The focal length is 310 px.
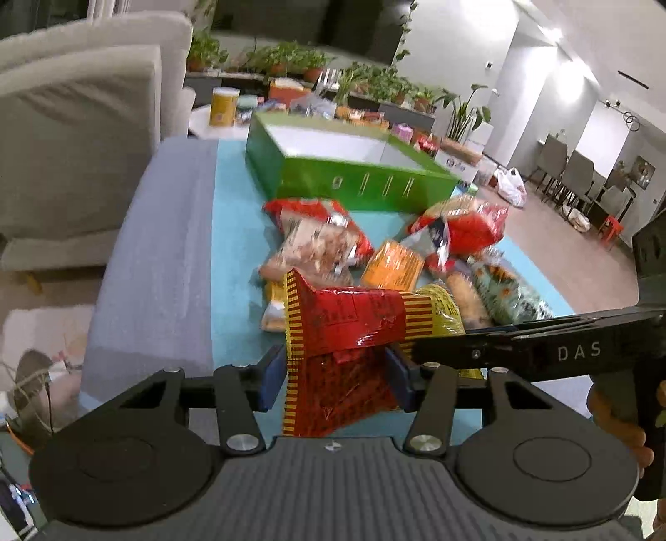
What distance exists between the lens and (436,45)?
2257 millimetres

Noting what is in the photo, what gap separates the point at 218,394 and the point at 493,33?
3.949 m

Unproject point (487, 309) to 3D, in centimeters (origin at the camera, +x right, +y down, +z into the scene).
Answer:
(15.2, 2.9, 27.9)

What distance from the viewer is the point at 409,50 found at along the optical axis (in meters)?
2.246

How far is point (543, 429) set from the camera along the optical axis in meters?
0.056

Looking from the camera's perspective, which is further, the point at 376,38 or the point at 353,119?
the point at 376,38

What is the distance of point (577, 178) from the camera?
2.839m

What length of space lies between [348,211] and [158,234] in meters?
0.232

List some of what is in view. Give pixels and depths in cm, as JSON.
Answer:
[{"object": "green box", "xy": [354, 183], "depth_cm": 36.6}, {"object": "desk", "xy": [233, 232], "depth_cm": 30.0}]

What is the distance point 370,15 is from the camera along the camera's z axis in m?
1.913

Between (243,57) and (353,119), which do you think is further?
(243,57)

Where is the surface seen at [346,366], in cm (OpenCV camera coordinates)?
(0.7, 4.2, 14.7)

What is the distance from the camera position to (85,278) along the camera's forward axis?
748mm

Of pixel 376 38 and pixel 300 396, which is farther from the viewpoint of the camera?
pixel 376 38

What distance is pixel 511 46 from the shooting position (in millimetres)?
2619

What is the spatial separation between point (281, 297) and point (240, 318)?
1.39 inches

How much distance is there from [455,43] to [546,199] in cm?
254.3

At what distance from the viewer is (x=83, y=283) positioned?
0.733 meters
